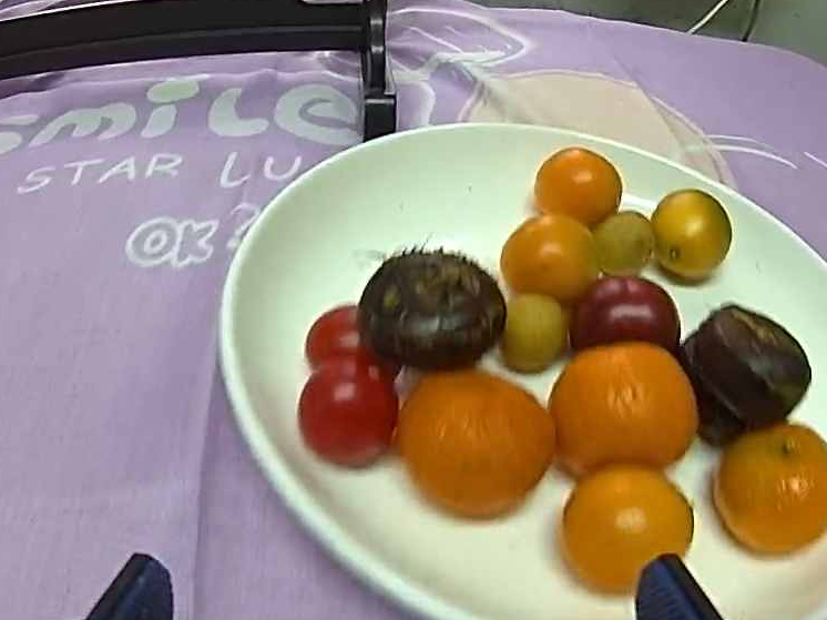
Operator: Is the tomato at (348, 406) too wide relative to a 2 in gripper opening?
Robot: No.
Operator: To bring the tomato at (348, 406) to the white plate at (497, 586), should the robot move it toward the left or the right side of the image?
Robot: Right.
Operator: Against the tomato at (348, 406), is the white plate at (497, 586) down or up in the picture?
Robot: Down.
